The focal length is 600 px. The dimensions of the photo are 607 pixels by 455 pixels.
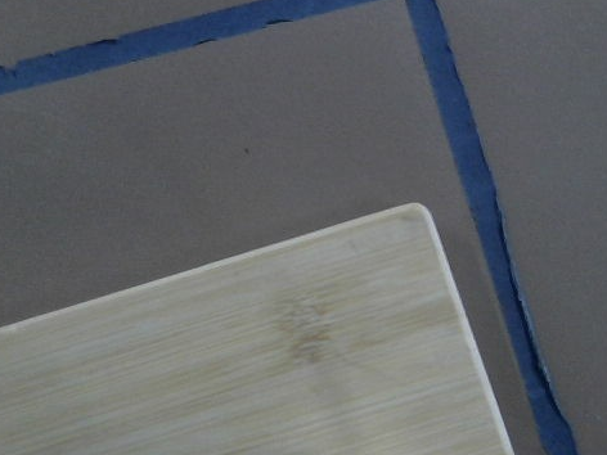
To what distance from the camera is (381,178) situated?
0.607 feet

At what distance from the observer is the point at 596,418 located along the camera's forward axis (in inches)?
6.66

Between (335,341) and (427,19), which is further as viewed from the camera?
(427,19)

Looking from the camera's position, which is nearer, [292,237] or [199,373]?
[199,373]

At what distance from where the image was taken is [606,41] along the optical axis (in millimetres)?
192

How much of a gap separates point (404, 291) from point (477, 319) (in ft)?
0.094

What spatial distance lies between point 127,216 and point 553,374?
136mm

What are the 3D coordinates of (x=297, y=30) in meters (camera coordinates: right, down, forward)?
(-0.002, -0.063, 0.195)

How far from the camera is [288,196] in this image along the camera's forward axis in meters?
0.185

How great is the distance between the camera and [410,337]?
0.160 m

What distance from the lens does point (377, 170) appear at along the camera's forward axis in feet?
0.609

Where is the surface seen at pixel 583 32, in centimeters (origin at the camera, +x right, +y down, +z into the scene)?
(9.0, -6.2, 19.3)

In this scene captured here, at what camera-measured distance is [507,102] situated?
0.620 ft

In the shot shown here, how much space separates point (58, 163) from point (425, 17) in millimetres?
125

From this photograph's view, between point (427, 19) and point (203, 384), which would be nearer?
point (203, 384)

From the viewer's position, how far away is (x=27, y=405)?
0.162 metres

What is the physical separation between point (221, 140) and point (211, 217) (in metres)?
0.025

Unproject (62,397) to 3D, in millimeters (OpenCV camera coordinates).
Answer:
(-65, 46, 162)

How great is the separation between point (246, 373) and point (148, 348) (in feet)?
0.091

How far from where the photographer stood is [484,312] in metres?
0.176

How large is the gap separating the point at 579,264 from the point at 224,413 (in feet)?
0.370
